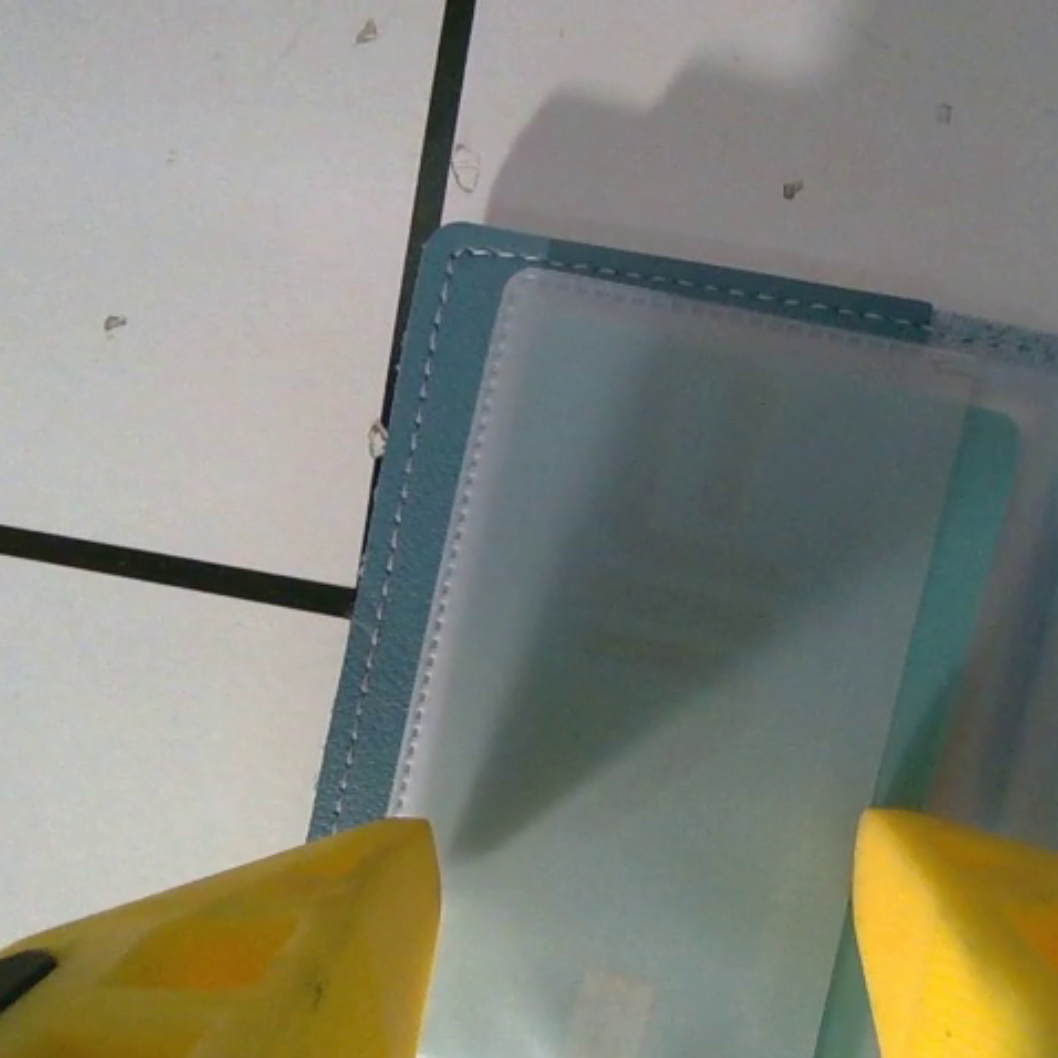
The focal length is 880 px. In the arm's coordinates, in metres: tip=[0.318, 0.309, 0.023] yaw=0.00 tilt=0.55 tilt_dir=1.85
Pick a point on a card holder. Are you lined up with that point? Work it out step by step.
Card holder: pixel (408, 578)
Going straight down, the gripper lands at: (653, 843)
Offset right in the picture ~ -0.029 m
Offset up in the picture ~ 0.031 m
Picture right, in the arm's axes = (cos(yaw), sin(yaw)) = (cos(0.00), sin(0.00)) = (1.000, 0.000)
Picture up, in the arm's axes = (-sin(yaw), cos(yaw)) = (0.000, 1.000)
Move = offset right * picture right + offset up * picture up = -0.029 * (1.000, 0.000) + 0.031 * (0.000, 1.000) = (-0.029, 0.031) m
Target = tip + move = (0.318, 0.309) + (-0.029, 0.031) = (0.289, 0.340) m
Length of the move = sqrt((-0.029)**2 + 0.031**2) = 0.042 m
Lined up (within 0.02 m)? 0.042 >= 0.02, so no
